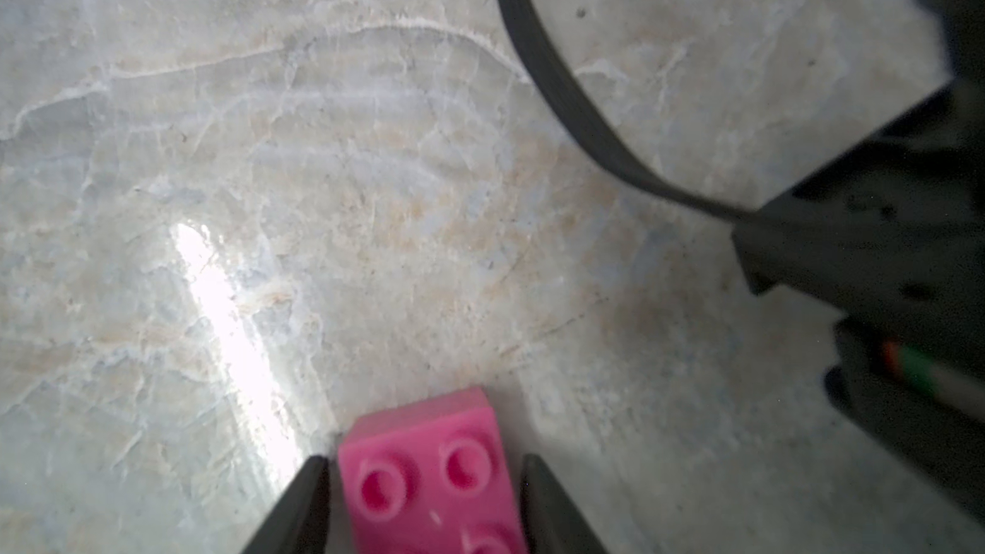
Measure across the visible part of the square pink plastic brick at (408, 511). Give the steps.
True size: about 3.1 cm
Edges: (352, 524), (512, 487)
Apparent size = sqrt((512 - 352)^2 + (524 - 487)^2) = 164 px
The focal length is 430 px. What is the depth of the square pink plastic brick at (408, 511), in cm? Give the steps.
Distance from the camera = focal length * true size / apparent size = 430 * 3.1 / 164 = 8.1 cm
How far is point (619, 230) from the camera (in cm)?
10.6
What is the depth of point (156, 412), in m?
0.102
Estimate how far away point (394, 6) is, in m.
0.114
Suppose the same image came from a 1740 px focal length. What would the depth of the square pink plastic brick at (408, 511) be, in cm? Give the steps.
Distance from the camera = focal length * true size / apparent size = 1740 * 3.1 / 164 = 32.9 cm
